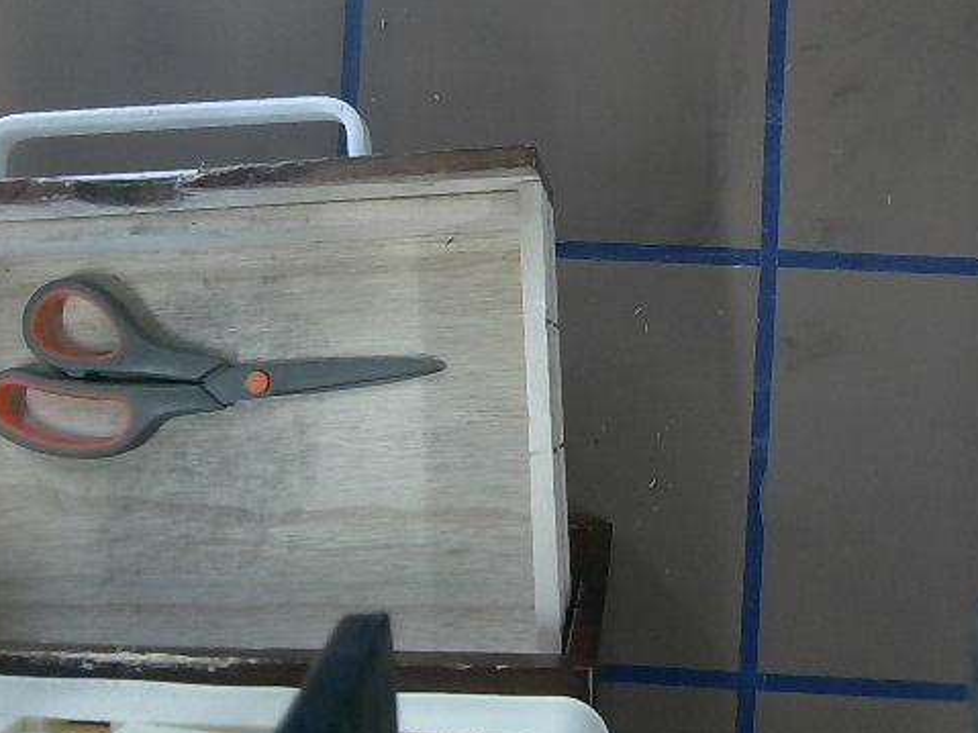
Estimate how much forward motion is left before the fingertips draw even with the white handle. Give it in inches. -> That'd be 9.8 in.
what sideways move puts the gripper in line with the scissors seen at [125, 382], in inches? -> 8.9 in to the left or so.
From the fingertips, how far forward (along the gripper axis) is the scissors seen at [125, 382], in inches? -> It's 10.2 in.
Before grasping the white handle, does the gripper need to go left? -> Yes
